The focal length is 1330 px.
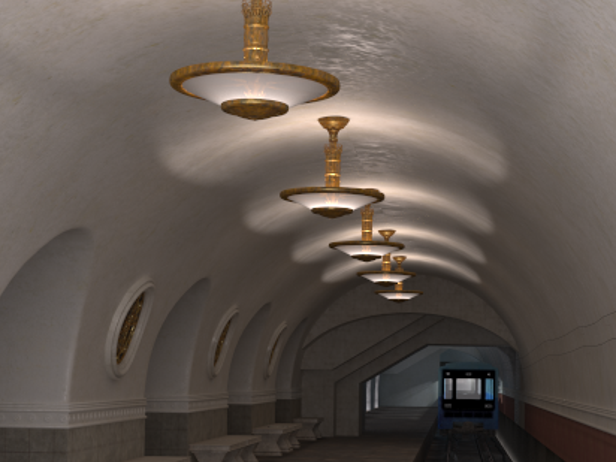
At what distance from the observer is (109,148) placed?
11142mm

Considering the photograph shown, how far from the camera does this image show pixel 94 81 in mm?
9592

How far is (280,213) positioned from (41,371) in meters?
5.19

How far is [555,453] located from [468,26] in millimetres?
16026

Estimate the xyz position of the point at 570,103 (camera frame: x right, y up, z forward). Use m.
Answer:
(1.68, 0.81, 8.49)

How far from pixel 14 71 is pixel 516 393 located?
29103 mm

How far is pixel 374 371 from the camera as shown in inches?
1343

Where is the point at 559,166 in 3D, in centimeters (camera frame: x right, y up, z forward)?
(200, 51, 1048)

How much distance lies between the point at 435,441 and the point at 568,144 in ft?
143

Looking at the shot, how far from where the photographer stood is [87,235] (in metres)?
12.5

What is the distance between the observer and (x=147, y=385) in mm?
19509

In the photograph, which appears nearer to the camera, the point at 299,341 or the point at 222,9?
the point at 222,9

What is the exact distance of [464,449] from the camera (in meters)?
49.1

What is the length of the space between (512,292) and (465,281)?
6.24m

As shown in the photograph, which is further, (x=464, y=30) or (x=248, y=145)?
(x=248, y=145)

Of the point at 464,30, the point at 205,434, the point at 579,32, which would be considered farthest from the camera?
the point at 205,434

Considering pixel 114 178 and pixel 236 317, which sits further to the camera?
pixel 236 317

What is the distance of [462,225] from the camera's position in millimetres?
19058

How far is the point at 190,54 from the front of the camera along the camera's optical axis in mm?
9888

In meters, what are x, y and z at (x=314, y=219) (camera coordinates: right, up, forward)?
(0.10, 0.17, 19.51)

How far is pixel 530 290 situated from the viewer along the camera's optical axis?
65.7ft

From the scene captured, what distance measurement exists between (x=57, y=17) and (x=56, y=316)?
5754 millimetres

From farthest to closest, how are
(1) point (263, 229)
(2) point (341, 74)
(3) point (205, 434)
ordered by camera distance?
(3) point (205, 434), (1) point (263, 229), (2) point (341, 74)
